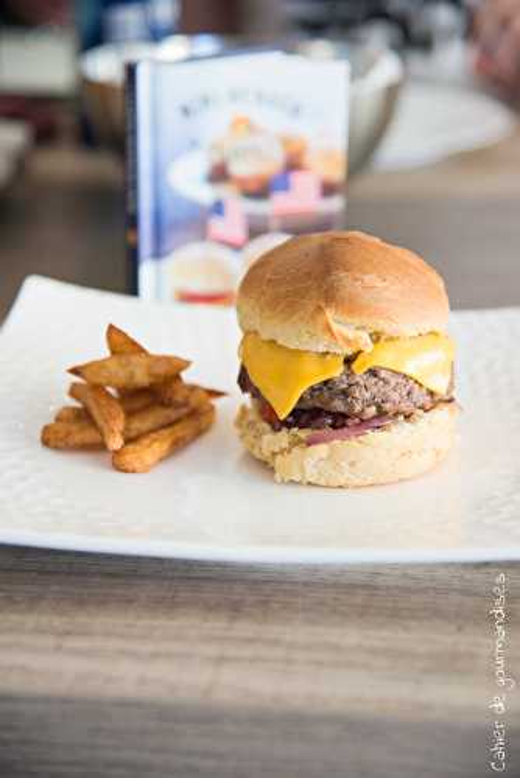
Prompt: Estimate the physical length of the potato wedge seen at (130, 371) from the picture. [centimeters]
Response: about 5.1 cm

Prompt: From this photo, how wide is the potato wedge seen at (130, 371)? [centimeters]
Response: about 1.5 cm

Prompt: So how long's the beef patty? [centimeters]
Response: about 8.7 cm

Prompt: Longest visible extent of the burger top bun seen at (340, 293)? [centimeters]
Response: about 8.7 cm

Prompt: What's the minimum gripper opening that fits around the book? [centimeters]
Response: about 13.2 cm

